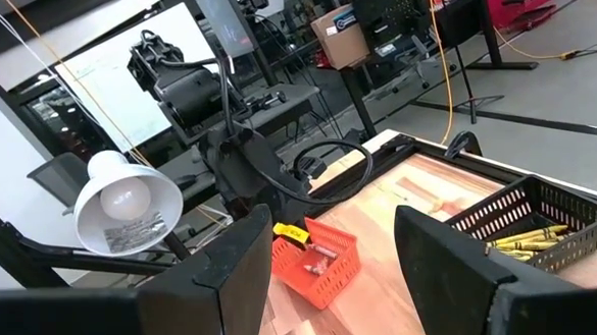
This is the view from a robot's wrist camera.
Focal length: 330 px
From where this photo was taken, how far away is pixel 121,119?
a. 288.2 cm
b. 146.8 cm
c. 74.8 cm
a.
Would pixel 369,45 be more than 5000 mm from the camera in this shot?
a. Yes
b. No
b.
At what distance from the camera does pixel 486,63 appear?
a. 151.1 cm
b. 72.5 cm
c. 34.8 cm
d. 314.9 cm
d.
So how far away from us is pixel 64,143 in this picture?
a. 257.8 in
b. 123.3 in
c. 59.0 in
b.
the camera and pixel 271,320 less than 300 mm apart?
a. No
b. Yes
a.
